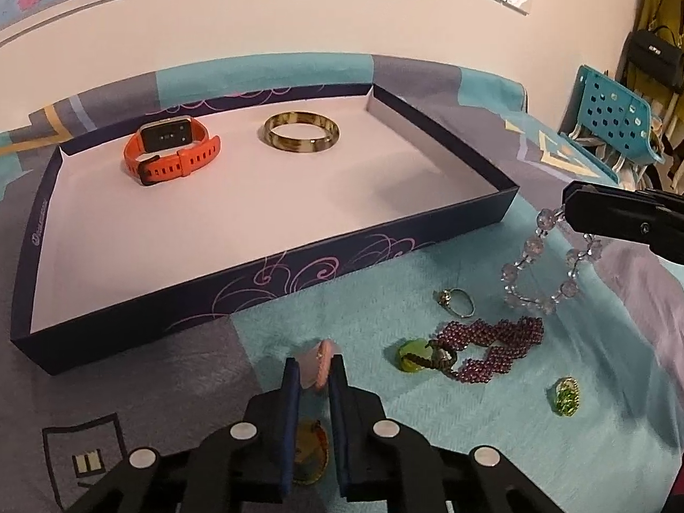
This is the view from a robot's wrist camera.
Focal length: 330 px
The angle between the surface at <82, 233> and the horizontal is 1 deg.
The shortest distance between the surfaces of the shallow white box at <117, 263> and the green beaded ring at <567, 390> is 10.5cm.
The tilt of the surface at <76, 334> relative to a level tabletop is 89 deg.
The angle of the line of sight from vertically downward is 43 deg.
